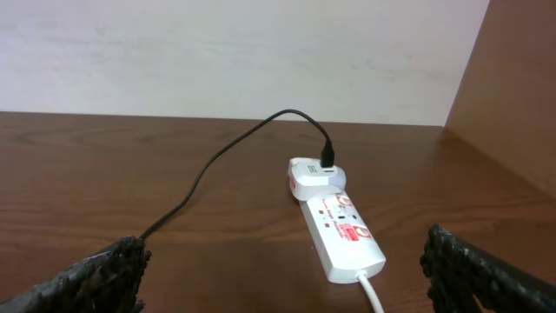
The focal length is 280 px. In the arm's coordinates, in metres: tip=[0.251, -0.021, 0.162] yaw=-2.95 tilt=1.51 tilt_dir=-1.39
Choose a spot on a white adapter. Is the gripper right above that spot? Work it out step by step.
White adapter: at (350, 253)
Spot straight below the gripper: below the picture
Offset right in the picture ≈ 0.089 m
Offset up in the picture ≈ 0.140 m
Picture right, in the arm's axes = (cos(yaw), sin(yaw)) = (cos(-2.95), sin(-2.95)) = (-0.982, -0.190)
Picture up, in the arm's axes = (-sin(yaw), cos(yaw)) = (0.190, -0.982)
Move = offset right × picture right + offset up × picture up = 0.089 × (-0.982, -0.190) + 0.140 × (0.190, -0.982) = (-0.061, -0.154) m
Target = tip + move = (0.251, -0.021) + (-0.061, -0.154) = (0.190, -0.175) m
Length of the move = √((-0.061)² + (-0.154)²) = 0.166 m
Lined up (within 0.02 m)? 0.166 ≥ 0.02, so no
